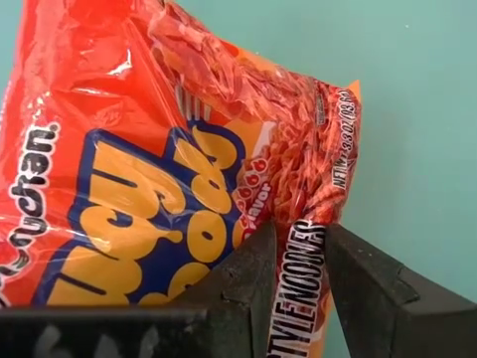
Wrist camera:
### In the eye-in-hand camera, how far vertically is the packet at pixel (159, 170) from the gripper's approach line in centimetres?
Up by 2.9 cm

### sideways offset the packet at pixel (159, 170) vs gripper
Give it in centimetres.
Left by 4.0 cm

